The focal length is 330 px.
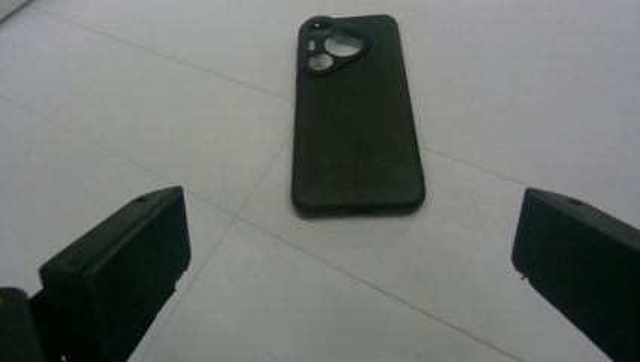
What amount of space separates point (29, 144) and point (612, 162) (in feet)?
1.30

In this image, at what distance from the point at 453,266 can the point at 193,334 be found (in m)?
0.14

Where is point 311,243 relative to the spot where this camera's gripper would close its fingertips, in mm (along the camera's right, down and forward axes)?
(-13, 30, 77)

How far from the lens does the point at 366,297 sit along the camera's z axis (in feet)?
0.57

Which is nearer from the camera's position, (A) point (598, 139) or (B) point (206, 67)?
(A) point (598, 139)

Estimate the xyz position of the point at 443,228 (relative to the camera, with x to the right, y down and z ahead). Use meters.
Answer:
(0.070, 0.027, 0.186)

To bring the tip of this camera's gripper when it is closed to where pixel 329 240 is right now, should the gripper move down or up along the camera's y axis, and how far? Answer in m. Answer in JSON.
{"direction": "down", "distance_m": 0.028}

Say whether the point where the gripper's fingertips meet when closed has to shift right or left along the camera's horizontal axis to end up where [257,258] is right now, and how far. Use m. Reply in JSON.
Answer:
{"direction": "left", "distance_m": 0.045}

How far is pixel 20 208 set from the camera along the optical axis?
0.22 m

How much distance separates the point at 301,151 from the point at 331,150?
19 mm

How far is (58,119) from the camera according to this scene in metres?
0.26

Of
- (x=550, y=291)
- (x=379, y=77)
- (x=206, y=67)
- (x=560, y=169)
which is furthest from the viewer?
(x=206, y=67)

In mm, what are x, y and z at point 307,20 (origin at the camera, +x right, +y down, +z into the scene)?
(-10, -128, 261)

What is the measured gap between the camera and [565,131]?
0.669 ft

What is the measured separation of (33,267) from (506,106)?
318 mm

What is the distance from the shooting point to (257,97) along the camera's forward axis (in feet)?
0.80

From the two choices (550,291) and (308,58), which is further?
(308,58)

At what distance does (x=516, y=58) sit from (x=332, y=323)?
0.22m

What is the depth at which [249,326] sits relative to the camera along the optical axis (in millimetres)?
173

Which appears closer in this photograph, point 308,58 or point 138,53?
point 308,58

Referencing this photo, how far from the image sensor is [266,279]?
0.18 metres

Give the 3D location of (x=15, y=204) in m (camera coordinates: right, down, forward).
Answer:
(-0.208, 0.016, 0.223)

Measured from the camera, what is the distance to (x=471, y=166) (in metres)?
0.20

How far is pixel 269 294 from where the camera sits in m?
0.18

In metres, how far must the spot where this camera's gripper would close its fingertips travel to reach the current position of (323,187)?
0.08

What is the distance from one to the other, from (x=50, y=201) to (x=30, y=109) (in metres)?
0.10

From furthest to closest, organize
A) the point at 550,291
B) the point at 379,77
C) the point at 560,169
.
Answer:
the point at 379,77, the point at 560,169, the point at 550,291
